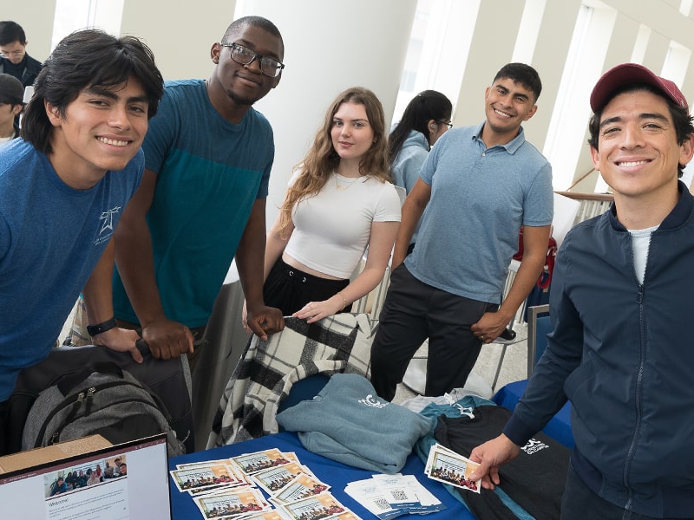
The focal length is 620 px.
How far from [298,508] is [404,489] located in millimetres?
332

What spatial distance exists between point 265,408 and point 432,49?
712cm

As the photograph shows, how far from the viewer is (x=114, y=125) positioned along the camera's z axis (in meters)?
1.42

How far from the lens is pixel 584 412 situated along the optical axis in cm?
142

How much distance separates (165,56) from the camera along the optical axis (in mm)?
5192

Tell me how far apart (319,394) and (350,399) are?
0.11 meters

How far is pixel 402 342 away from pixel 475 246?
53 cm

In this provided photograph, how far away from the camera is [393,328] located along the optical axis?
9.11 ft

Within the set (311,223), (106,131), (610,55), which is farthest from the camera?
(610,55)

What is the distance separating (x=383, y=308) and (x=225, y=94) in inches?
50.4

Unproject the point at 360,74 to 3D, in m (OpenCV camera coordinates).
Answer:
(0.07, -1.00, 3.36)

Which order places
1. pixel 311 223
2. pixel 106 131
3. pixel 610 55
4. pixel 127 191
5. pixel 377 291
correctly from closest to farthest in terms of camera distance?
pixel 106 131, pixel 127 191, pixel 311 223, pixel 377 291, pixel 610 55

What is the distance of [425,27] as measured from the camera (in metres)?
8.12

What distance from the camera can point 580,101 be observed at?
11.2 m

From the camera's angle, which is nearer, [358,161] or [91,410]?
[91,410]

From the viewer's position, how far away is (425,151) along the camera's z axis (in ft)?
12.5

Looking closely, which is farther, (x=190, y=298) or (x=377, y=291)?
(x=377, y=291)

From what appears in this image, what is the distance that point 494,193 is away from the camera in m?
2.58

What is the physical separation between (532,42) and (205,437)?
7.82 m

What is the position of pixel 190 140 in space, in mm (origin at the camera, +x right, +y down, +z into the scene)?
(-488, -372, 1929)

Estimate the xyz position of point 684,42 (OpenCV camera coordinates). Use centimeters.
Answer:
(714, -461, 1335)

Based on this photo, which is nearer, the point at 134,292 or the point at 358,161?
the point at 134,292

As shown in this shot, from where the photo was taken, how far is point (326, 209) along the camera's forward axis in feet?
8.24
